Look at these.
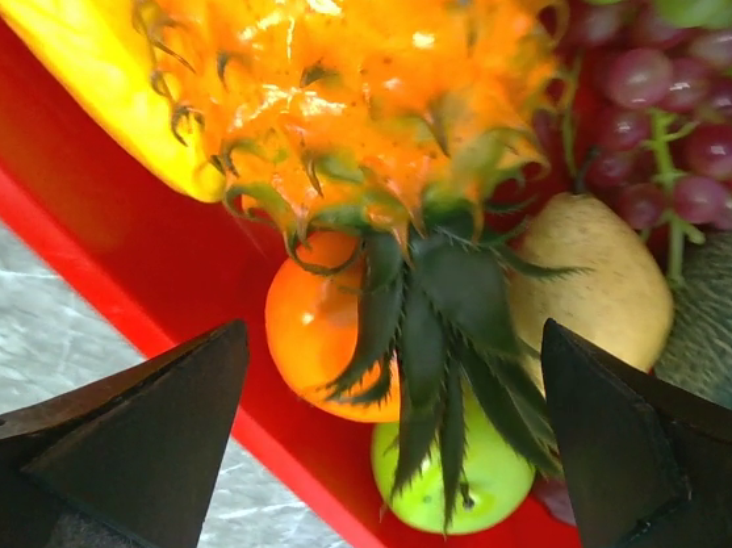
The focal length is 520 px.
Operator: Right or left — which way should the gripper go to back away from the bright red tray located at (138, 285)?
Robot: right
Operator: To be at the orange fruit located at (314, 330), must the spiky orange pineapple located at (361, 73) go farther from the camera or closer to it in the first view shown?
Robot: farther
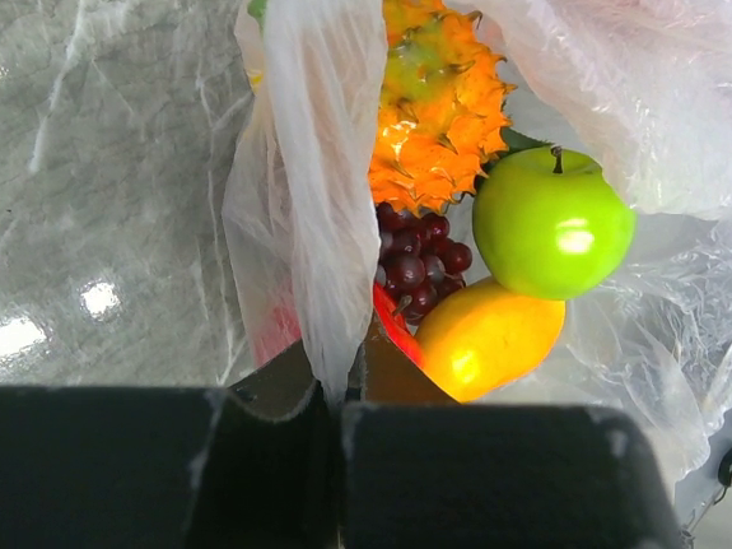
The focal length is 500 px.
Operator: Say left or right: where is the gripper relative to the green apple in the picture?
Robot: left
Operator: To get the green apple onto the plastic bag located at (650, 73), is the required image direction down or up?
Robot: up
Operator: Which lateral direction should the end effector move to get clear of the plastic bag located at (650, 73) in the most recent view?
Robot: left
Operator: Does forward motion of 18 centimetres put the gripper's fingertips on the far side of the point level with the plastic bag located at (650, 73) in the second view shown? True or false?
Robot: true
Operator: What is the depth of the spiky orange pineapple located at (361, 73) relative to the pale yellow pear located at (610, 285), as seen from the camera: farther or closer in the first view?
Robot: closer
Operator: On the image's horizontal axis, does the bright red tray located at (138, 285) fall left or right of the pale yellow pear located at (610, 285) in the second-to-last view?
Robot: left
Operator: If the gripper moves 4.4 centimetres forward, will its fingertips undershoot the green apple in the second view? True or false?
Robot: true
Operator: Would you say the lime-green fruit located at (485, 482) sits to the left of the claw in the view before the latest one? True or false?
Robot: false
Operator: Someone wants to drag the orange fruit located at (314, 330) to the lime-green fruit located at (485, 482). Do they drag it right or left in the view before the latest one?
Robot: right
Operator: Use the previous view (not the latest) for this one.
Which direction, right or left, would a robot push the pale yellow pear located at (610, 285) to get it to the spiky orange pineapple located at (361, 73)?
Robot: left
